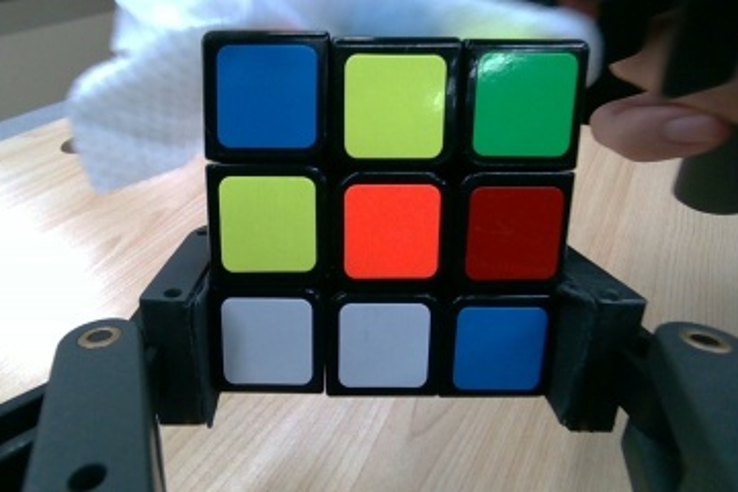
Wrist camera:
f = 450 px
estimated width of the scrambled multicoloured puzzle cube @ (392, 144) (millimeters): 59
